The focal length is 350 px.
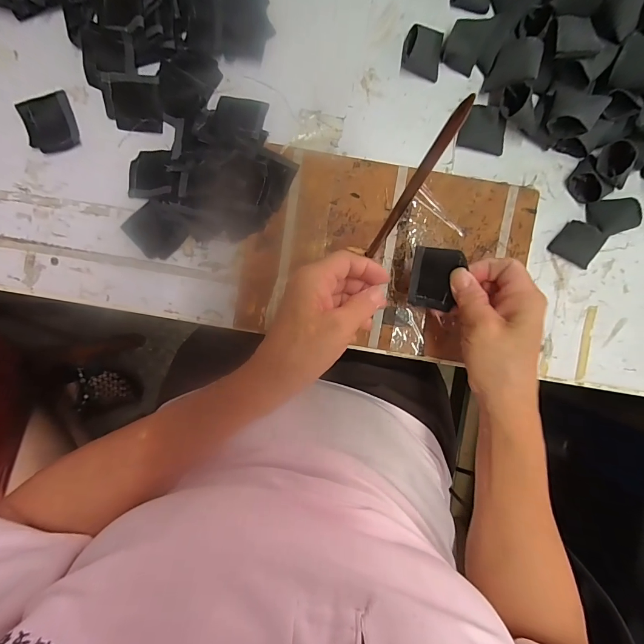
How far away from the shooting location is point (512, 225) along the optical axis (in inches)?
13.34

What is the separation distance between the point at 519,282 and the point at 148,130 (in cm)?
36.2

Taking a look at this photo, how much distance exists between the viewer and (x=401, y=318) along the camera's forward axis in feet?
1.139

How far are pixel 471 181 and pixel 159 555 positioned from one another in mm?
376

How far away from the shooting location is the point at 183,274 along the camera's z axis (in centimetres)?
35.2

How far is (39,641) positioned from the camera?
0.418 ft

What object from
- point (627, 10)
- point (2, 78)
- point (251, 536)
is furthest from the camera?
point (2, 78)

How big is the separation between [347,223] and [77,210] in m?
0.267

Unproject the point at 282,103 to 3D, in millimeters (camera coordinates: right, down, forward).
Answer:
(-39, -215, 346)

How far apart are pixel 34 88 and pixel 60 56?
41 mm

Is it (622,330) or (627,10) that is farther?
(622,330)

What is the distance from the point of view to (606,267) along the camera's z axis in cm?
35.4

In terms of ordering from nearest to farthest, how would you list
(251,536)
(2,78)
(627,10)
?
1. (251,536)
2. (627,10)
3. (2,78)

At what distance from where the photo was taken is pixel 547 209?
1.154 ft

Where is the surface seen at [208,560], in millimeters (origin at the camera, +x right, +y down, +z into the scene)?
(-56, 118, 174)

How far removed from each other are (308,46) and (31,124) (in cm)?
28.0

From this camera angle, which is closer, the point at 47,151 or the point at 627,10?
the point at 627,10

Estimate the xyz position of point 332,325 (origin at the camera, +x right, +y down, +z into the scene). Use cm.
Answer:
(0.6, 0.2, 21.9)

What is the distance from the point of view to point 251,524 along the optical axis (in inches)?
7.65

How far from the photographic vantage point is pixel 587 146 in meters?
0.335

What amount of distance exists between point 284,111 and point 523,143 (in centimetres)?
23.9

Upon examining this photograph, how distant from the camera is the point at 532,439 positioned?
0.252 meters

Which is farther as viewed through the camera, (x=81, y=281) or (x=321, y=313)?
(x=81, y=281)
